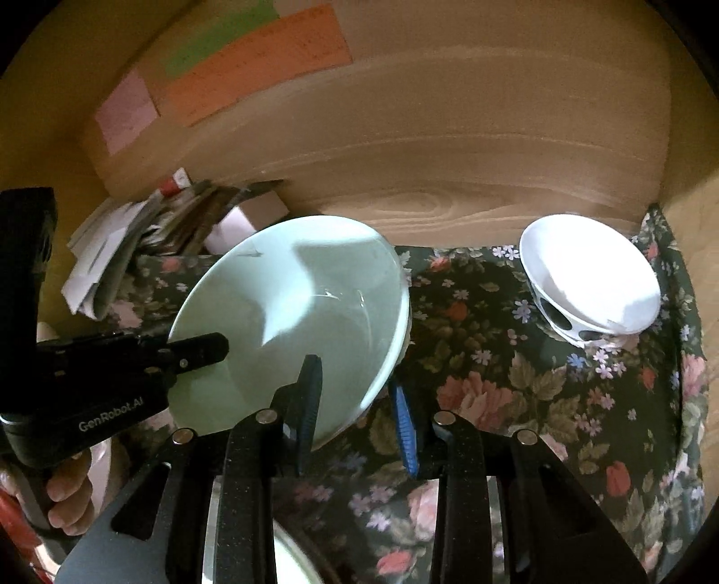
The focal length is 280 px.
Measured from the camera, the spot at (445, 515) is 1.7 in away.
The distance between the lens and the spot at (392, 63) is 6.3 in.
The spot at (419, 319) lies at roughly 9.2 in from the camera.
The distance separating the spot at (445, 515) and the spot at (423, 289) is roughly 8.9 in.
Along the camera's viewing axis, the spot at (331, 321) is 7.0 in out.
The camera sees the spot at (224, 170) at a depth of 10.9 in.
